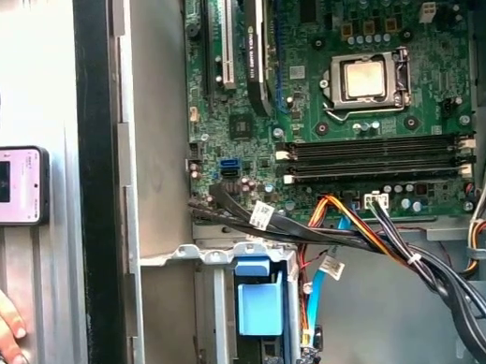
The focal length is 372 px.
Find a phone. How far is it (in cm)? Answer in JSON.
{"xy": [5, 184], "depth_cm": 36.7}
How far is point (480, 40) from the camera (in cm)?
31.0
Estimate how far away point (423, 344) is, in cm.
33.4
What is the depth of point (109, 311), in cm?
18.1
